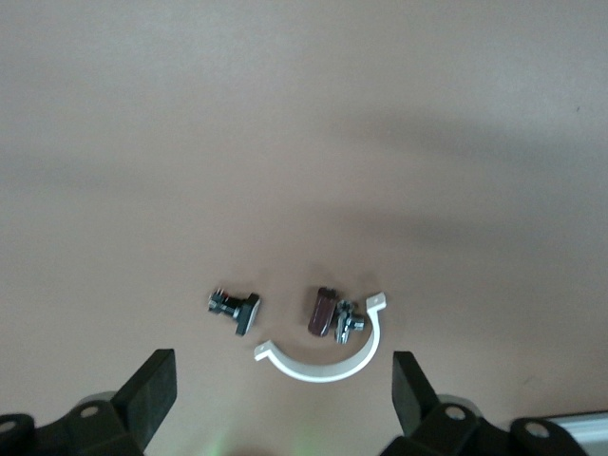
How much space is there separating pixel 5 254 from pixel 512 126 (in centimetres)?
65.3

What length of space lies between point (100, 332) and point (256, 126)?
377mm

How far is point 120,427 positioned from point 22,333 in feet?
1.909

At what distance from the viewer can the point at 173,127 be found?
419mm

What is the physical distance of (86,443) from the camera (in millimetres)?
91

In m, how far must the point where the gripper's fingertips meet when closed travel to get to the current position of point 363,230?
0.313

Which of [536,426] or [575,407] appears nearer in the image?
[536,426]

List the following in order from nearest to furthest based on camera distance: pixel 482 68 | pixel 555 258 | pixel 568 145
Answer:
pixel 482 68 < pixel 568 145 < pixel 555 258

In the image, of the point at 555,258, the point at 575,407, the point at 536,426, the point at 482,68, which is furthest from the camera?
the point at 575,407

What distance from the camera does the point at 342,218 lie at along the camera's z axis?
17.91 inches

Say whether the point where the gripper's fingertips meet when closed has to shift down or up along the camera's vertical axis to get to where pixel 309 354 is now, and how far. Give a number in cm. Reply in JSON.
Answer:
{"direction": "down", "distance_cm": 11.7}

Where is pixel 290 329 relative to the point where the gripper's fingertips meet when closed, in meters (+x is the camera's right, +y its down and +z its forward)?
(-0.013, 0.075, 0.356)

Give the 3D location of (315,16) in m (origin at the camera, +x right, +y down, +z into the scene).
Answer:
(0.009, -0.220, 0.373)

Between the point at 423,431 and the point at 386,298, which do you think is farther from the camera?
the point at 386,298

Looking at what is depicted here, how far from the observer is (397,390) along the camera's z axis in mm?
138

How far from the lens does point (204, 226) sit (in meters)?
0.464

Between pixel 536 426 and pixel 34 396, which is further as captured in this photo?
pixel 34 396

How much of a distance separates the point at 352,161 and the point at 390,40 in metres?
0.130

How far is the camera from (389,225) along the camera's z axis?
0.457 meters

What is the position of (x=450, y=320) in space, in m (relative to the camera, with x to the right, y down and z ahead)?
(0.199, 0.122, 0.507)

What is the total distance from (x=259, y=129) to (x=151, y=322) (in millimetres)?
315

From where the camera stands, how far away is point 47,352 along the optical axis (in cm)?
54.8

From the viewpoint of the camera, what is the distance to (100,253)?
483 millimetres

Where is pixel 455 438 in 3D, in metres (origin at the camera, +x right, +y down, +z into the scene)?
(0.038, 0.053, 0.093)

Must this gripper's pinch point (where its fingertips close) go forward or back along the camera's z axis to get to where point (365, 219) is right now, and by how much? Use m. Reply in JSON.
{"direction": "forward", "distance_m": 0.290}

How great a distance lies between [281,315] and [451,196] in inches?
10.71

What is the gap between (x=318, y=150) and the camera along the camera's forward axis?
16.71 inches
